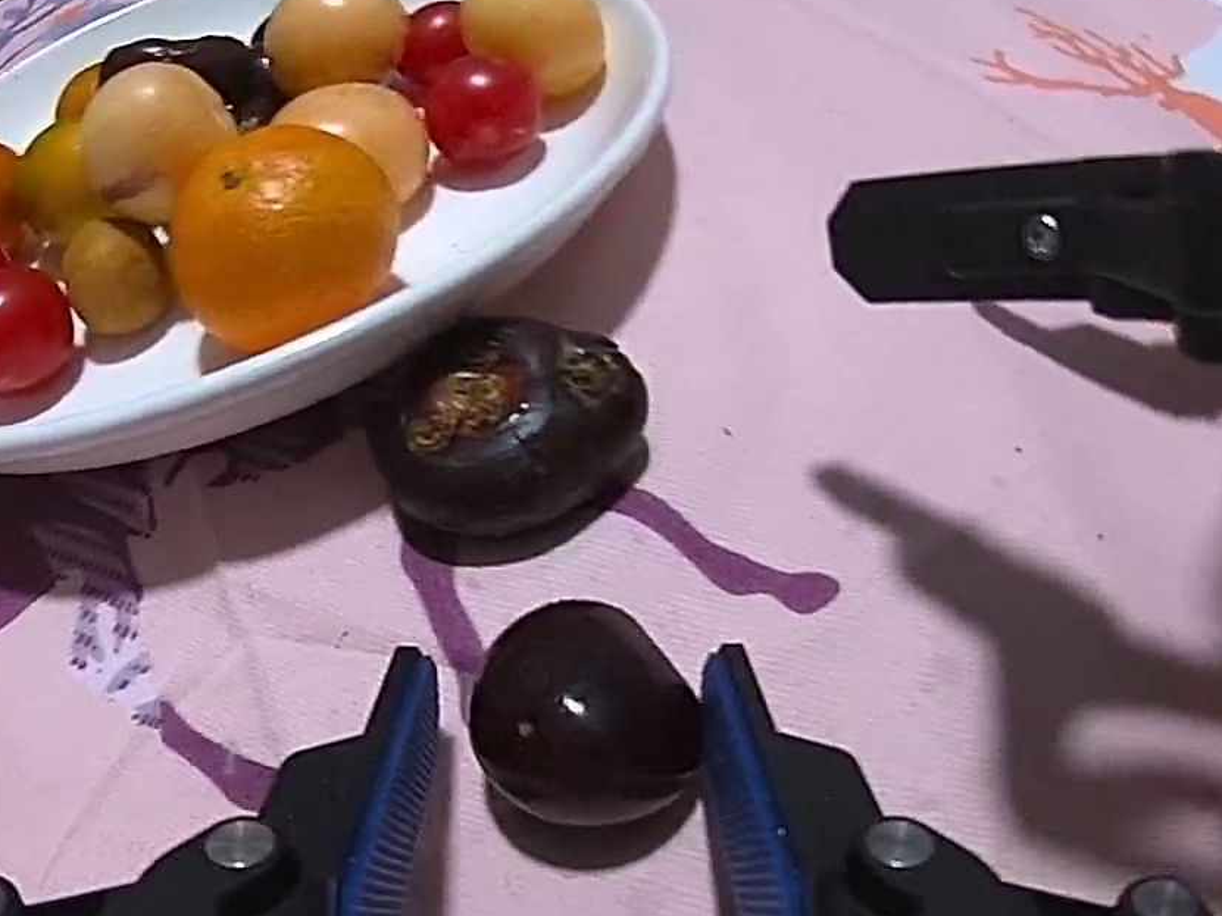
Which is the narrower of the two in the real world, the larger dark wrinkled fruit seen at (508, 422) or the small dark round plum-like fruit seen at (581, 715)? the small dark round plum-like fruit
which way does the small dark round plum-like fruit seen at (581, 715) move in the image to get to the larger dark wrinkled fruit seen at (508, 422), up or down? up
